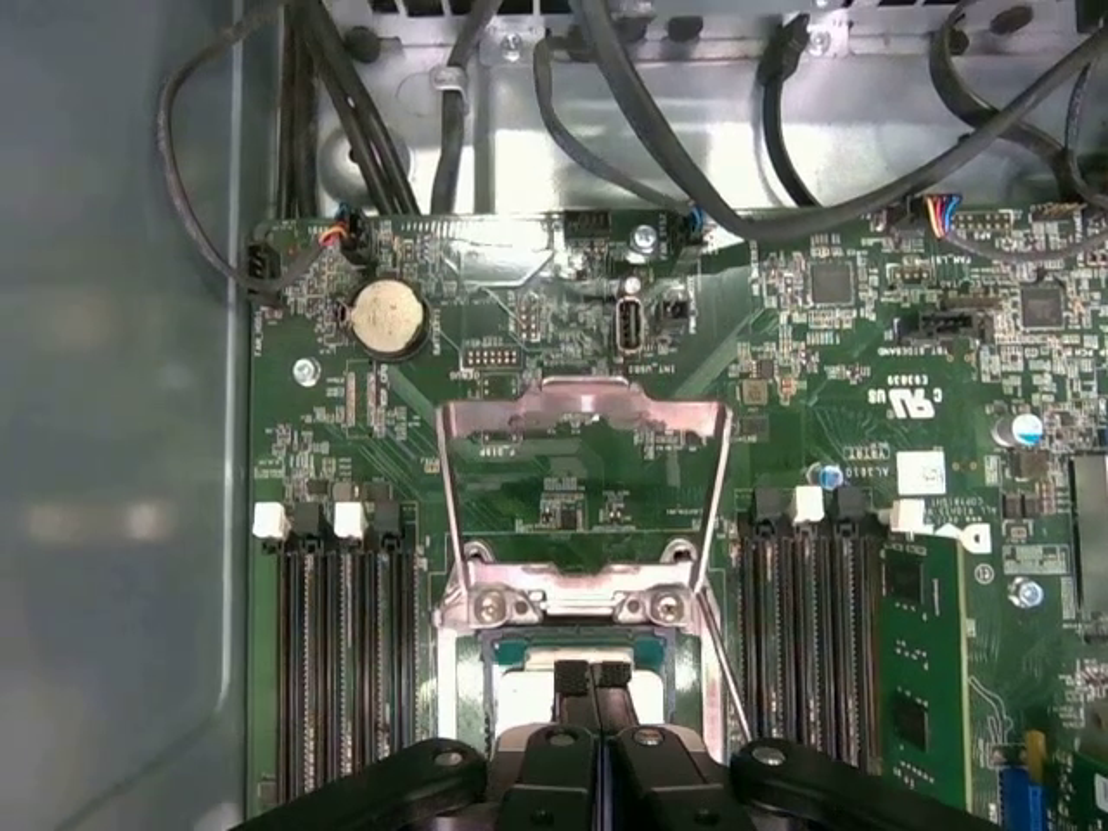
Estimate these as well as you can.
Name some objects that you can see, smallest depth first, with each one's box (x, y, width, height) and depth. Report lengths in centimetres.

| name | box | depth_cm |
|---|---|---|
| black cable | [571, 0, 537, 242] | 13.5 |
| black cable | [942, 229, 166, 36] | 17.6 |
| black memory slot | [852, 537, 29, 235] | 18.0 |
| black memory slot | [831, 535, 28, 230] | 18.0 |
| black memory slot | [793, 530, 31, 220] | 18.1 |
| black cable | [928, 0, 149, 199] | 18.1 |
| black memory slot | [774, 535, 29, 206] | 18.1 |
| black cable | [1065, 64, 43, 147] | 18.3 |
| black memory slot | [351, 554, 30, 215] | 18.3 |
| black memory slot | [312, 556, 22, 232] | 18.3 |
| black memory slot | [388, 540, 29, 211] | 18.4 |
| green motherboard | [248, 211, 860, 618] | 18.6 |
| black cable | [757, 14, 62, 194] | 20.0 |
| black cable | [298, 0, 121, 215] | 20.2 |
| black cable | [431, 0, 71, 215] | 20.6 |
| black cable | [291, 33, 28, 185] | 21.0 |

